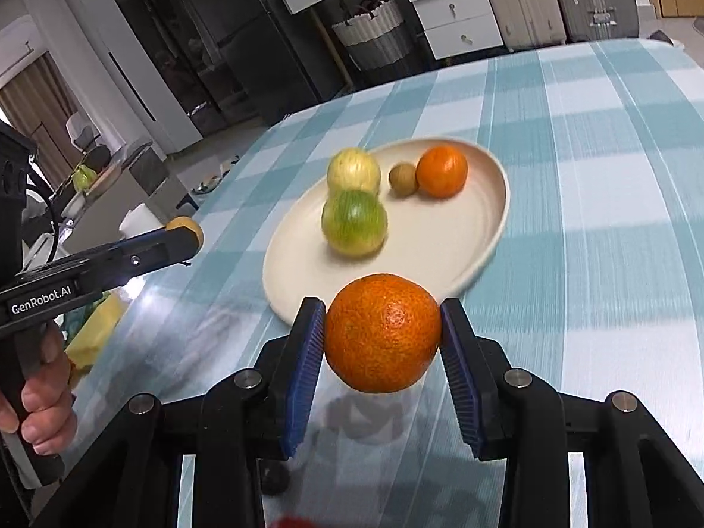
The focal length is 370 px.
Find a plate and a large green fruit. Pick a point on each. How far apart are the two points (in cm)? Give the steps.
Plate: at (438, 245), depth ~ 26.8 cm
Large green fruit: at (352, 218), depth ~ 26.7 cm
Difference in the image plane ~ 6.6 cm
Depth difference = 26.8 - 26.7 = 0.1 cm
Total distance = sqrt(difference in the image plane**2 + depth difference**2) = sqrt(6.6**2 + 0.1**2) = 6.6 cm
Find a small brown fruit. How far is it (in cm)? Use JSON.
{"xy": [404, 172], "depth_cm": 31.1}
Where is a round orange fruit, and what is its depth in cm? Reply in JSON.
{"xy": [381, 325], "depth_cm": 10.3}
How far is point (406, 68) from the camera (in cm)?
189.4
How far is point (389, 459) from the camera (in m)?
0.168
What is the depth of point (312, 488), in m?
0.168
